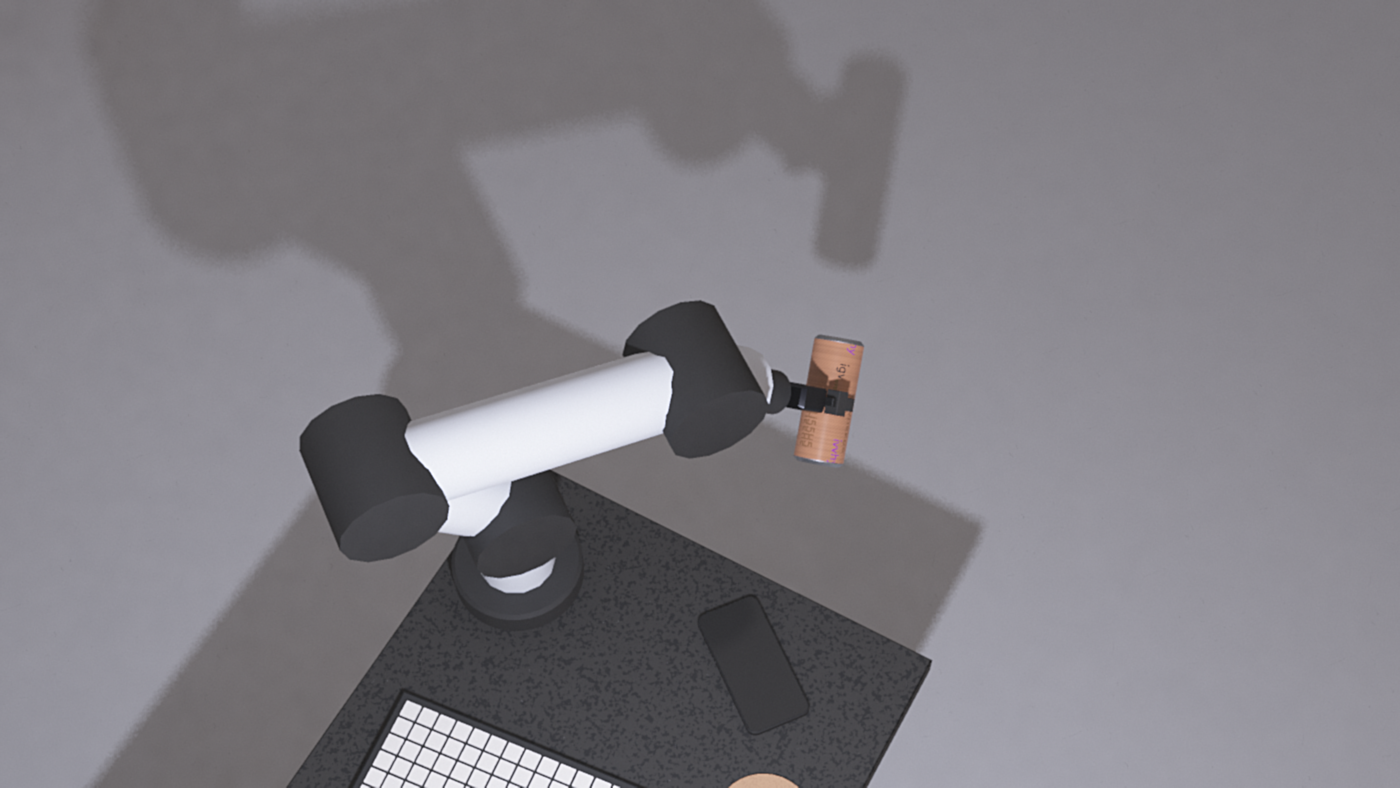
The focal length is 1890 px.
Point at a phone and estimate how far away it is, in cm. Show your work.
Location: (753, 665)
Endpoints: (725, 605), (781, 725)
Size in the image = √((781 - 725)² + (725 - 605)²) = 132 px
Actual size ≈ 13.9 cm
Distance = focal length · actual size / size in the image = 1890 · 13.9 / 132 = 199.0 cm
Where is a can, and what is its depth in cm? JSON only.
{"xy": [832, 374], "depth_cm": 195.9}
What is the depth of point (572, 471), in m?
2.77
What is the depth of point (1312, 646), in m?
2.62
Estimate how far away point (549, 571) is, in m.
1.95
